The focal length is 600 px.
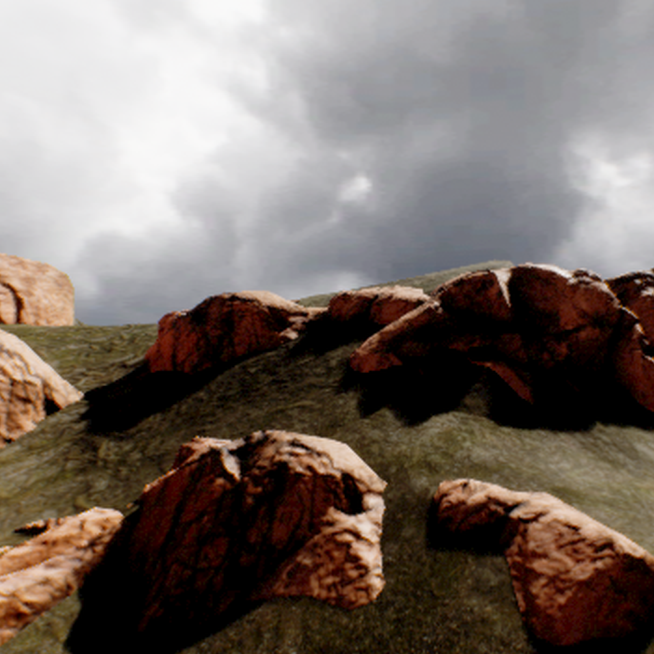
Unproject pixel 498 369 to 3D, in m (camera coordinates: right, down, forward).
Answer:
(5.55, 1.40, 18.39)

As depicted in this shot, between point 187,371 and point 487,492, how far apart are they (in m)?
16.6

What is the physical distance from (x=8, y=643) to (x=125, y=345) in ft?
80.0

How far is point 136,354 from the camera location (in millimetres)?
33232

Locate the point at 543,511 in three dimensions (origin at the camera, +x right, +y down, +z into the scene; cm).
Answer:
(446, 380, 1167)

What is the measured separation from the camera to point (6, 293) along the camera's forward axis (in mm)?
55612

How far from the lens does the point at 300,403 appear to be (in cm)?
1992

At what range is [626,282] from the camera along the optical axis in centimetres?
2775

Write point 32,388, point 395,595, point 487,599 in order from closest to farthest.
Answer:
point 487,599 < point 395,595 < point 32,388

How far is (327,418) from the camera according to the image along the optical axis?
1822cm

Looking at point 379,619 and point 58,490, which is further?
point 58,490

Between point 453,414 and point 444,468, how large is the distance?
9.42ft

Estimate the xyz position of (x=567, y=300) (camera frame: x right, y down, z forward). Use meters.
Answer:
(8.50, -0.88, 19.78)

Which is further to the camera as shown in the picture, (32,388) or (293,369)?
(32,388)

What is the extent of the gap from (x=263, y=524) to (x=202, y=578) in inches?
61.1

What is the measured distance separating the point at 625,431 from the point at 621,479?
11.1ft

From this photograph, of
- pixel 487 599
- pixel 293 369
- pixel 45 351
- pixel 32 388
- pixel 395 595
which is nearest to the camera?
pixel 487 599

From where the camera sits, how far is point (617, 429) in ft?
56.8

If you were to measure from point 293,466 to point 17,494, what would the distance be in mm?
9971

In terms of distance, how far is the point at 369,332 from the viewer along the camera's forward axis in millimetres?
23285

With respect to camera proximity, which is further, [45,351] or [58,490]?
[45,351]

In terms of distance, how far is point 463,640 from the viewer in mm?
9958

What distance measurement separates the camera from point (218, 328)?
26710mm
